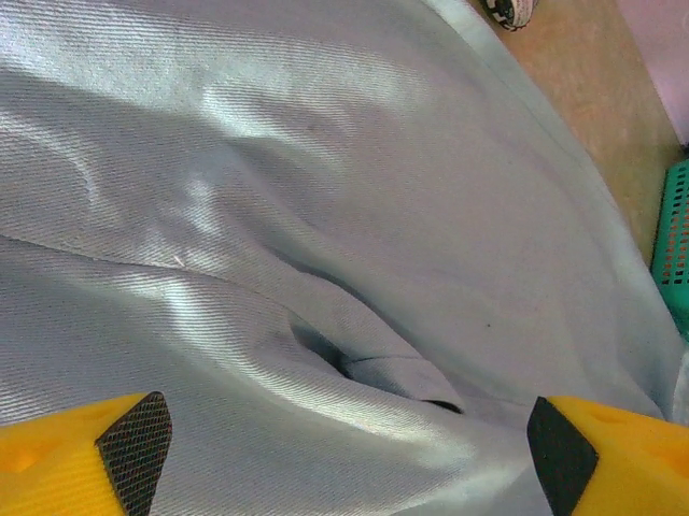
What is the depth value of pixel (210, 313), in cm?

About 18.7 cm

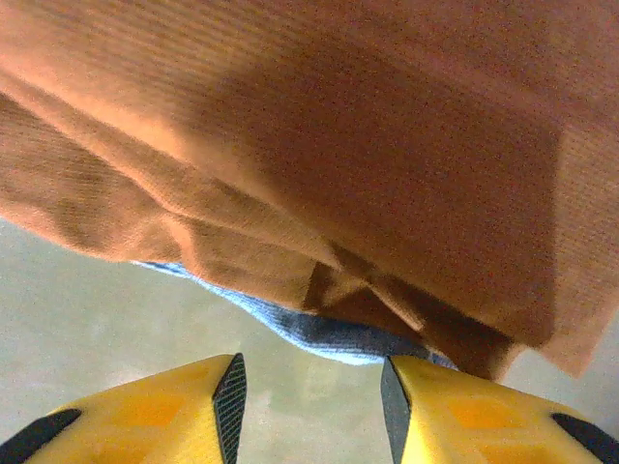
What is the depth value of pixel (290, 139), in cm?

About 5.6 cm

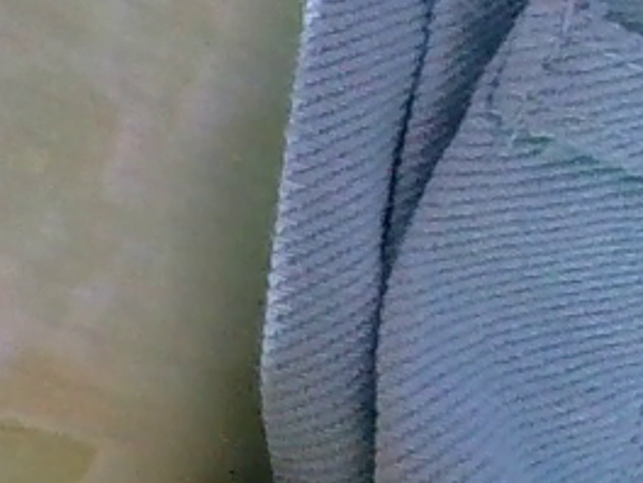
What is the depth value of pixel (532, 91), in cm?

About 9.1 cm

